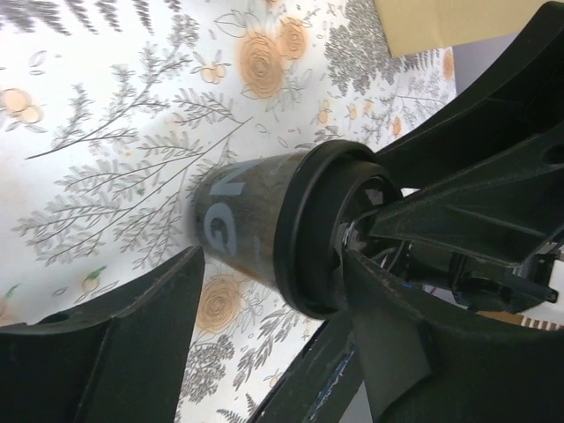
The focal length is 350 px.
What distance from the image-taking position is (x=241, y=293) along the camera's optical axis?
0.853 feet

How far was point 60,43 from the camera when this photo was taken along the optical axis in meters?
0.161

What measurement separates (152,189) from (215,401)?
0.164 m

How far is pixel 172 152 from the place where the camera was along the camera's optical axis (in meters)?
0.207

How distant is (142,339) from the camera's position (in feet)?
0.269

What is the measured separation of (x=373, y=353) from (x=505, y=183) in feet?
0.322

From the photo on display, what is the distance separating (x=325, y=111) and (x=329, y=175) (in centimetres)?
17.2

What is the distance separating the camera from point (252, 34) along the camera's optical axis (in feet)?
0.785

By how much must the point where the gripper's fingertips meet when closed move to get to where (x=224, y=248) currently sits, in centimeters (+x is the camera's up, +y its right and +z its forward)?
(-0.1, -2.6, 4.0)

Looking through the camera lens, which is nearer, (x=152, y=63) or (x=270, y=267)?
(x=270, y=267)

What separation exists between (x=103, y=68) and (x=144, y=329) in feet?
0.489

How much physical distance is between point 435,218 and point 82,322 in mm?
153

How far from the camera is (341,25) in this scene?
0.308 m

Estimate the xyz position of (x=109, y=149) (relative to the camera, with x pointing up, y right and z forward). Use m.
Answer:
(0.035, -0.087, 0.182)

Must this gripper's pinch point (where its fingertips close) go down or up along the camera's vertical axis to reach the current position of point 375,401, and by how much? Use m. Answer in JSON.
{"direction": "down", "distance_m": 0.036}

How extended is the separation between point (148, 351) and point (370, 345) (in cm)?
6.4

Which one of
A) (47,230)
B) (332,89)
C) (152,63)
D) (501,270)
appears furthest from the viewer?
(501,270)

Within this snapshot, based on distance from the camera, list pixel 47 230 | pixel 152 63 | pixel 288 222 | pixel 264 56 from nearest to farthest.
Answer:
pixel 288 222 → pixel 47 230 → pixel 152 63 → pixel 264 56

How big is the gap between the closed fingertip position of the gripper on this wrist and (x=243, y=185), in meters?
0.045

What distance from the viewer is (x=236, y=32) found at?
9.03 inches

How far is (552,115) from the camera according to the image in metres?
0.164

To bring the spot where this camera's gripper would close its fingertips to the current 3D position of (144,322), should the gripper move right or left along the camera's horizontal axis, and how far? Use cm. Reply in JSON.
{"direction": "left", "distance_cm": 3.0}

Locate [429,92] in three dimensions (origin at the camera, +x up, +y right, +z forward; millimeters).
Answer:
(162, 206, 456)

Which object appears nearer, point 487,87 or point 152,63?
point 487,87

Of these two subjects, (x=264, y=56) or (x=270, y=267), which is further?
(x=264, y=56)

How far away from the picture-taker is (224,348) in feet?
0.833

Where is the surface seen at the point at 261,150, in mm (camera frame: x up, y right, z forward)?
(48, -10, 257)
